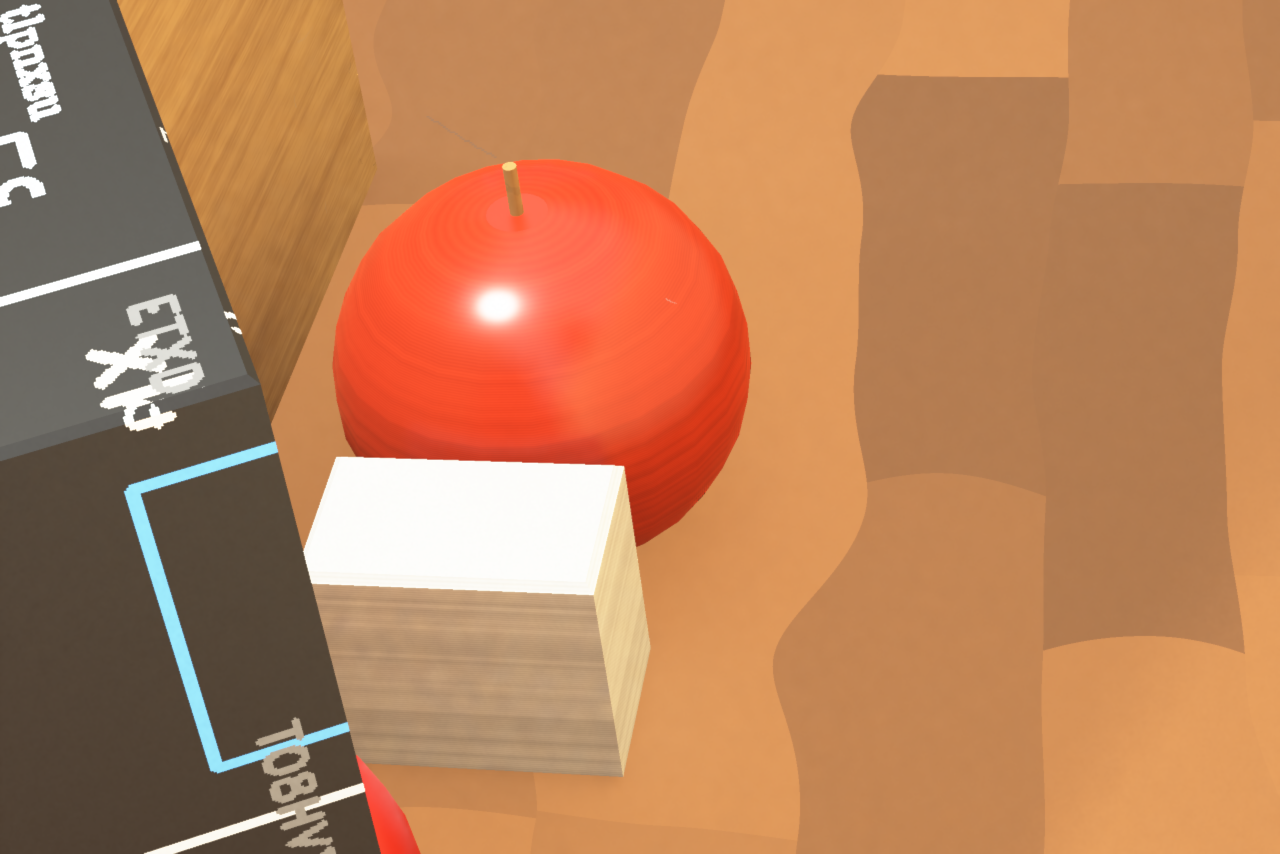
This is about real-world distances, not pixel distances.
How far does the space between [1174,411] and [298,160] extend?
7.34 inches

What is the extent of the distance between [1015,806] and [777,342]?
0.133m

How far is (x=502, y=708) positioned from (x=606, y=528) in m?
0.038

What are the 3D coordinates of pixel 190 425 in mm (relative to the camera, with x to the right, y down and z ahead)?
(-37, 0, 233)

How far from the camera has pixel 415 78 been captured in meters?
0.661

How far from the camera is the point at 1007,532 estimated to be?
1.728 feet

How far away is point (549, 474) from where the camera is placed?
480 mm

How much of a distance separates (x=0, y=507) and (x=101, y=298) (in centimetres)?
2.2

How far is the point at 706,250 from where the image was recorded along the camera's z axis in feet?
1.674

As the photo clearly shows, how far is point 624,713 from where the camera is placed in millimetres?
489

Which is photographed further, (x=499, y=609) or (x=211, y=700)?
(x=499, y=609)

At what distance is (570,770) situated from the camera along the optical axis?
0.490 m

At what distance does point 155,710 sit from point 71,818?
14 mm

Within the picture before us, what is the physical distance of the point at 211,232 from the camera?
1.753 feet

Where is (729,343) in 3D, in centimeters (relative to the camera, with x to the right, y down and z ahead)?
(1.6, -1.5, 50.5)

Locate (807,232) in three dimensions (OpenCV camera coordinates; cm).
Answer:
(3.6, -4.2, 60.1)

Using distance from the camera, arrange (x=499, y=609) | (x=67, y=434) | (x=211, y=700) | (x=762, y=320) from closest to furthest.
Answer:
(x=67, y=434), (x=211, y=700), (x=499, y=609), (x=762, y=320)

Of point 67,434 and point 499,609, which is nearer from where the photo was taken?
point 67,434

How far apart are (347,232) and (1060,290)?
157 mm

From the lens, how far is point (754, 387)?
0.565 meters

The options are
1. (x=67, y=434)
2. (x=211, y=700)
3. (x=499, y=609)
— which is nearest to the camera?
(x=67, y=434)

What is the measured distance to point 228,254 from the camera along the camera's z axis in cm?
54.4

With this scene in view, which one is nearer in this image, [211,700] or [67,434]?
[67,434]
